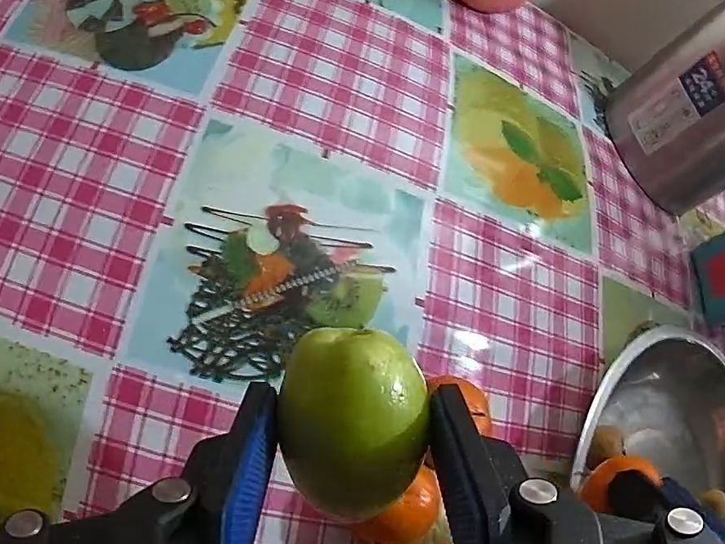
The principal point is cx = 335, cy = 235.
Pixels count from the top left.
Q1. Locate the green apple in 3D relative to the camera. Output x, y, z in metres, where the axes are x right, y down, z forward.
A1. [0.001, 0.037, 0.102]

